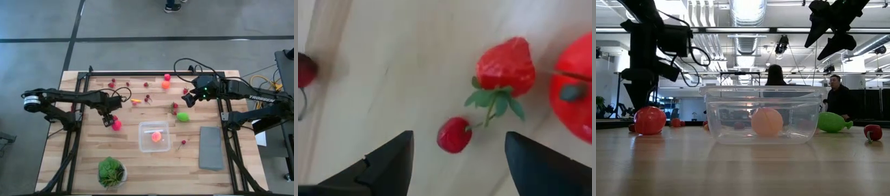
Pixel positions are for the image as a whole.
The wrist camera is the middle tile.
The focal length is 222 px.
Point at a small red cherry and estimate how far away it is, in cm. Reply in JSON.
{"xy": [454, 134], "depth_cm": 14.2}
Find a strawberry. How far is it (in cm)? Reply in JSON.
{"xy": [505, 65], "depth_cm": 11.2}
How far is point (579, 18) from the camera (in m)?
0.126
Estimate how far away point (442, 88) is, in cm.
14.8
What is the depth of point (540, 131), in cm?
15.1
